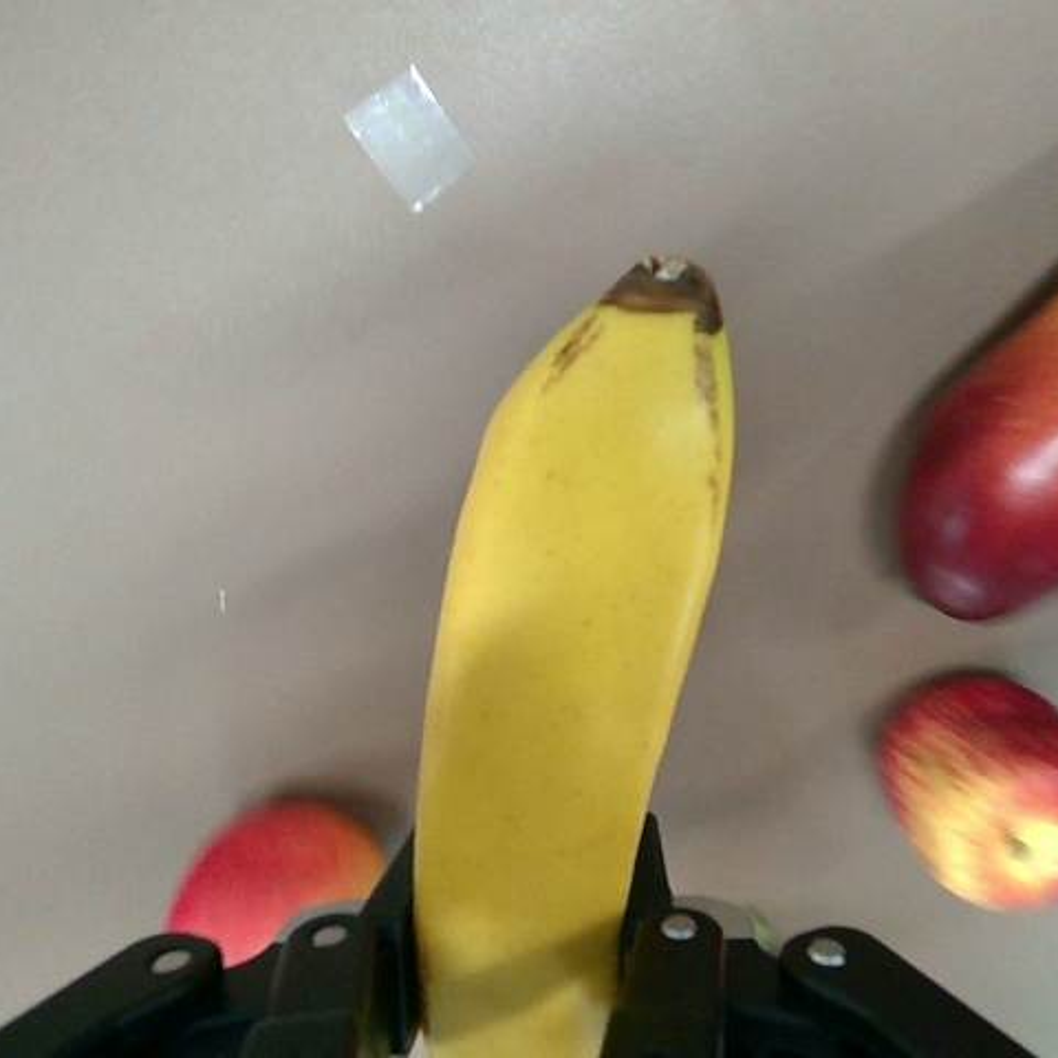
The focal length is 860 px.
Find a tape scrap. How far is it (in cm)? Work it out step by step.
Pixel: (411, 135)
Edge pixels: (375, 168), (445, 115)
Apparent span = sqrt((445 - 375)**2 + (168 - 115)**2) = 88 px
Physical span ~ 2.4 cm
Distance = focal length * physical span / apparent span = 860 * 2.4 / 88 = 23.5 cm
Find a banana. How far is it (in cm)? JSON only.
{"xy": [569, 662], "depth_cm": 11.0}
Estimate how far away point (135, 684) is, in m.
0.305
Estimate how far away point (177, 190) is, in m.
0.237
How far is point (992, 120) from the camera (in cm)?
23.9
